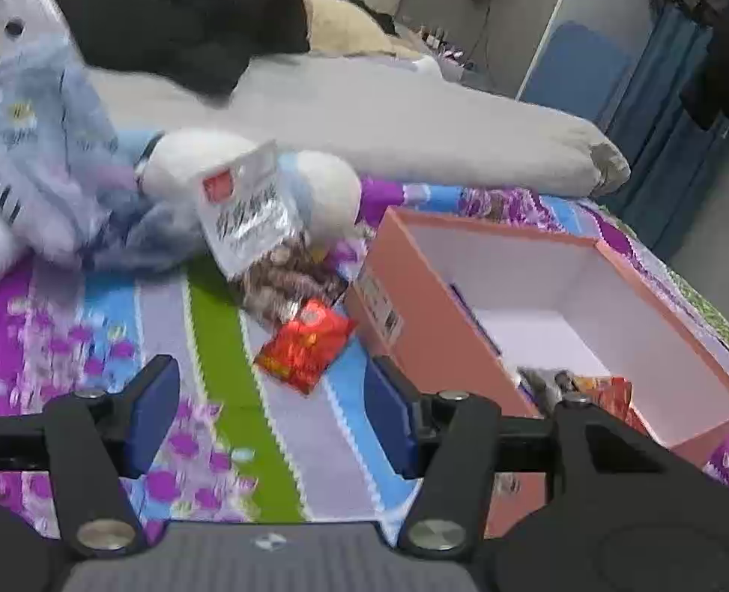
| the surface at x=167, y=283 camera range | 0.48 m |
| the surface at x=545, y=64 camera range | 1.97 m |
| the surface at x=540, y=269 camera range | 0.66 m |
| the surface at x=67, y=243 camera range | 0.39 m |
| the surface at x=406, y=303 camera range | 0.48 m |
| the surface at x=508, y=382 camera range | 0.37 m |
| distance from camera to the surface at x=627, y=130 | 2.46 m |
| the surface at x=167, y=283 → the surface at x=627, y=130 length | 2.60 m |
